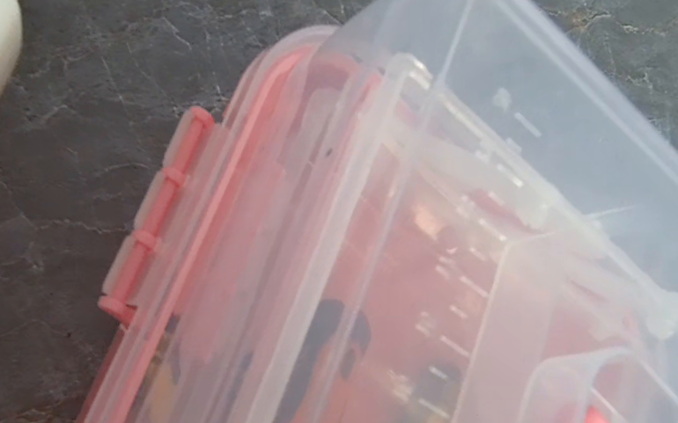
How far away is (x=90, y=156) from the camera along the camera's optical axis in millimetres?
192

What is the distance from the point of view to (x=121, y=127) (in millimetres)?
200

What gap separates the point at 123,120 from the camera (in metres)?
0.20

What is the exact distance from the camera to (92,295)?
182mm

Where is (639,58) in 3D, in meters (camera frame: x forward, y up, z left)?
(0.367, 0.073, -0.162)

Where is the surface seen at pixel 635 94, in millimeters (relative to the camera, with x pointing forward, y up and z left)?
(358, 54, -157)

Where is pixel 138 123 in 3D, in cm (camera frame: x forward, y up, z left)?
(20.3, 2.7, 6.9)

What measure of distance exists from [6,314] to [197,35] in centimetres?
11.3

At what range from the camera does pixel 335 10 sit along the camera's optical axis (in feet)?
0.85

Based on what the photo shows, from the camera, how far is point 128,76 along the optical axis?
0.673 ft

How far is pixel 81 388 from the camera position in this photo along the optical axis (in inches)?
6.82

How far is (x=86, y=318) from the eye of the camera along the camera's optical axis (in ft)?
0.59

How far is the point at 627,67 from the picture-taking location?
0.36 meters
